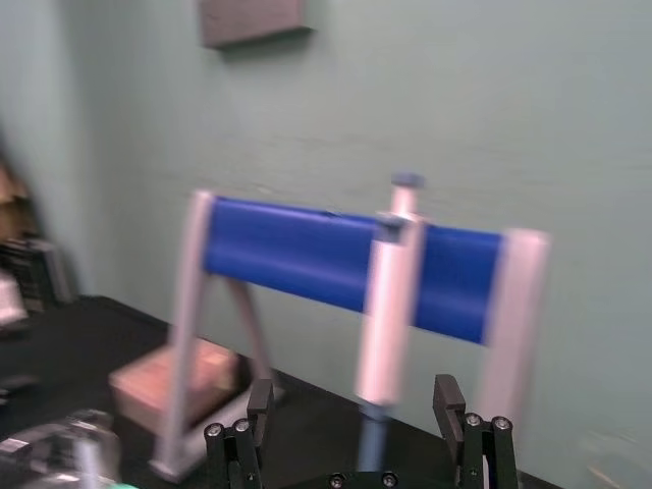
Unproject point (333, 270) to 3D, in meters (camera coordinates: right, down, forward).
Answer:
(0.003, 0.015, 0.301)

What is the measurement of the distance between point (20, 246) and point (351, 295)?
5.600ft

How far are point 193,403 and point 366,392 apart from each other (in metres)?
0.300

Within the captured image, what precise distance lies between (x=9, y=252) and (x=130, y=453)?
60.36 inches

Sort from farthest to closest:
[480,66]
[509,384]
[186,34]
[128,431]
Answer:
[186,34] → [480,66] → [128,431] → [509,384]

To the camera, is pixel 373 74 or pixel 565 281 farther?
pixel 373 74

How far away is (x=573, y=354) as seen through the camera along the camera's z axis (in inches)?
22.78

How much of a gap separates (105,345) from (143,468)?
28.9 centimetres

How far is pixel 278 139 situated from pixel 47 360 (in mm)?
542

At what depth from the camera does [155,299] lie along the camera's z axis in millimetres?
1265

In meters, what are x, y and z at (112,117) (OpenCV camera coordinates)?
(-0.613, -0.376, 1.121)

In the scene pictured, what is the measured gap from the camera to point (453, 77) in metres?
0.578

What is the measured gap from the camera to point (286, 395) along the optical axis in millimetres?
514

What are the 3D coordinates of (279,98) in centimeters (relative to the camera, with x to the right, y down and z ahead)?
(-9.7, -29.3, 76.9)

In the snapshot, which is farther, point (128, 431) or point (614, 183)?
point (614, 183)

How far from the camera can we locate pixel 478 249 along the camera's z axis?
0.806 ft

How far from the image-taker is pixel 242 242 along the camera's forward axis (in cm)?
35.0

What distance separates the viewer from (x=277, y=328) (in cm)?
95.7

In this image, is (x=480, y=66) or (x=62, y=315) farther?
(x=62, y=315)

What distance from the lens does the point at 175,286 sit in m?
1.175

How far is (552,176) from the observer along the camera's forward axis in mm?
537

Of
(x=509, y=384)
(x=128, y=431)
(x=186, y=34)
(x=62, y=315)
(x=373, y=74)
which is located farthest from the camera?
(x=186, y=34)

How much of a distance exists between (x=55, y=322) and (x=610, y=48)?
3.051ft
